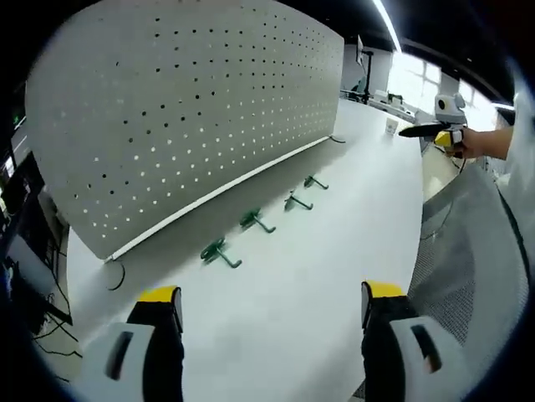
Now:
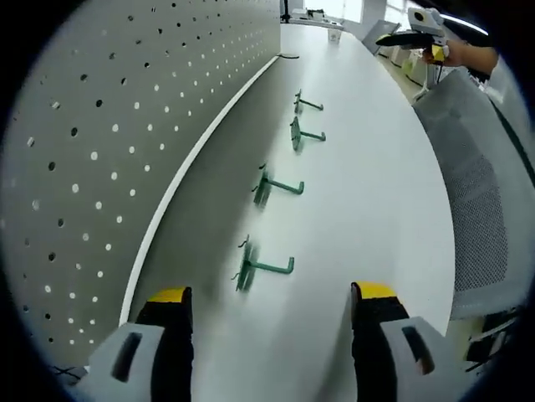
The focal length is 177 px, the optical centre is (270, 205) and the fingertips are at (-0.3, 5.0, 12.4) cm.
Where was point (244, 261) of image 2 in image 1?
[215, 247]
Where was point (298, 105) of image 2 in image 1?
[309, 180]
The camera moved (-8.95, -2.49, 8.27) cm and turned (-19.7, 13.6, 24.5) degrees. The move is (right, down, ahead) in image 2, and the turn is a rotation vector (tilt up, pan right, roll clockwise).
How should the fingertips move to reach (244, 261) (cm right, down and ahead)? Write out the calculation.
Same point in image 1: (215, 247)
Lens distortion: small
Corrected for the turn = (215, 247) rotated by (19.7, -13.6, -24.5) degrees = (181, 217)
Parallax in x = 181 - 244 = -63 px
Pixels from centre = 181 - 270 = -89 px
Depth = (focal length * move right - pixels from centre * move ahead) / parallax = (177 * (-8.95) - (-89) * 8.27) / (-63) = (-1584.15 - (-736.03)) / (-63) = -848.12 / (-63) = 13.5 cm
Right of the camera ≈ -2.0 cm
Down from the camera ≈ 4.5 cm
Offset = (right, down, depth) - fingertips = (-2.0, 4.5, 13.5) - (-0.3, 5.0, 12.4) = (-1.7, -0.5, 1.1) cm
Would closing now pinch that exact spot? maybe
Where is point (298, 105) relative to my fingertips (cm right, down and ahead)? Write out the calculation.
Same point in image 1: (309, 180)
Lens distortion: large, but it has little effect on this depth
Corrected for the turn = (309, 180) rotated by (19.7, -13.6, -24.5) degrees = (240, 108)
Parallax in x = 240 - 298 = -58 px
Pixels from centre = 240 - 270 = -30 px
Depth = (focal length * move right - pixels from centre * move ahead) / parallax = (177 * (-8.95) - (-30) * 8.27) / (-58) = (-1584.15 - (-248.1)) / (-58) = -1336.05 / (-58) = 23.0 cm
Right of the camera ≈ 4.1 cm
Down from the camera ≈ -14.8 cm
Offset = (right, down, depth) - fingertips = (4.1, -14.8, 23.0) - (-0.3, 5.0, 12.4) = (4.4, -19.8, 10.6) cm
Would closing now pinch that exact spot? no
